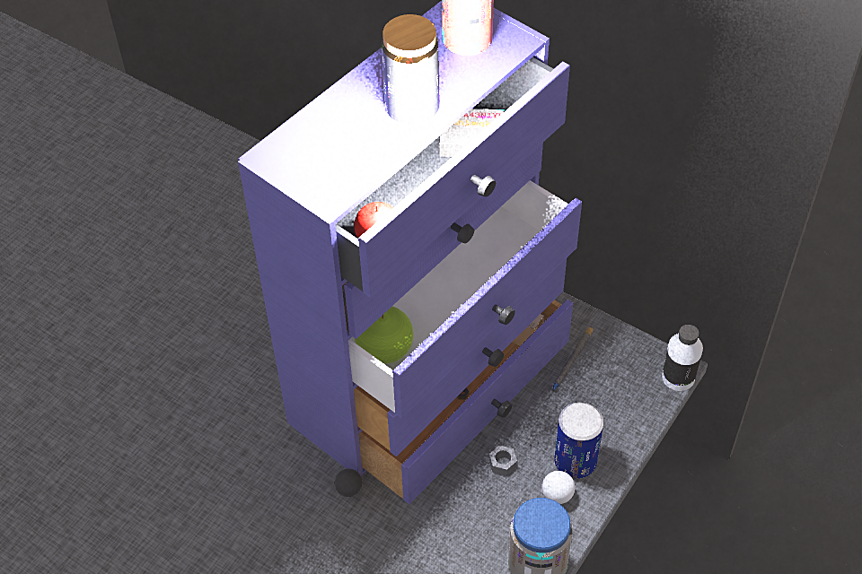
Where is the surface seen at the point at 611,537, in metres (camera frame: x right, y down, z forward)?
(0.391, 0.546, 2.899)

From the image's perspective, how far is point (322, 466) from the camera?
2.069 m

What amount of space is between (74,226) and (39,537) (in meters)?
0.613

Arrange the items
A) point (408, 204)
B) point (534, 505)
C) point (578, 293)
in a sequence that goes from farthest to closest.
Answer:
point (578, 293), point (534, 505), point (408, 204)

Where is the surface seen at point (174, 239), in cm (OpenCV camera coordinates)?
(-45.2, -8.5, 235.4)

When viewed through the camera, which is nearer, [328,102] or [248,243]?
[328,102]

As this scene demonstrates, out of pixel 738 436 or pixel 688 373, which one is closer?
pixel 688 373

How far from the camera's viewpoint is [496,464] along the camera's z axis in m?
2.045

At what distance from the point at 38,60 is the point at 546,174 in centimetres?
103.3

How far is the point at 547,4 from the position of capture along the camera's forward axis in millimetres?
2343

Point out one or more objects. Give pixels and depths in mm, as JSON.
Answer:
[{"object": "jar", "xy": [540, 538], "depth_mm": 1847}, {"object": "nut", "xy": [503, 453], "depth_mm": 2066}]

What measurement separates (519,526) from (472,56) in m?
0.649

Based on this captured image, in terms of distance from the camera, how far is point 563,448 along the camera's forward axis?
199.6 centimetres

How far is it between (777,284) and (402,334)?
0.965m

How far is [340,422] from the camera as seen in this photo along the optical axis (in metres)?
1.958

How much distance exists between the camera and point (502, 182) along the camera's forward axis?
1860 mm

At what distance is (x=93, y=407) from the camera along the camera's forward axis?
214.2 centimetres

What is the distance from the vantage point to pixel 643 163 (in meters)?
2.487
